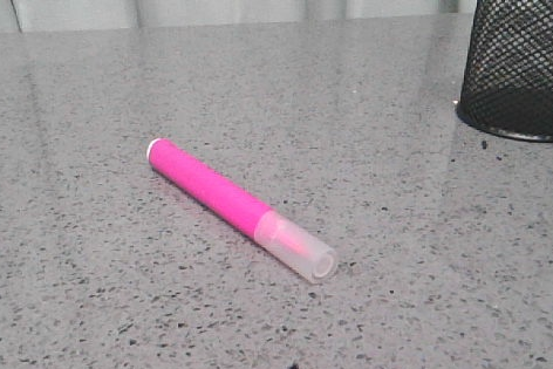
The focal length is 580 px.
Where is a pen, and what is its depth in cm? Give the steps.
Pixel: (234, 209)
Edges: (229, 224), (250, 194)
Size in pixels = √((250 - 229)² + (224 - 194)²) = 37 px
Actual size ≈ 1.6 cm
Depth = focal length × actual size / size in pixels = 580 × 1.6 / 37 = 25.1 cm
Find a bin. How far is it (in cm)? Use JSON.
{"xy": [547, 65], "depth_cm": 30.4}
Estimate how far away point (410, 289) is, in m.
0.216
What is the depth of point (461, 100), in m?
0.343
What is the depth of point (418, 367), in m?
0.184
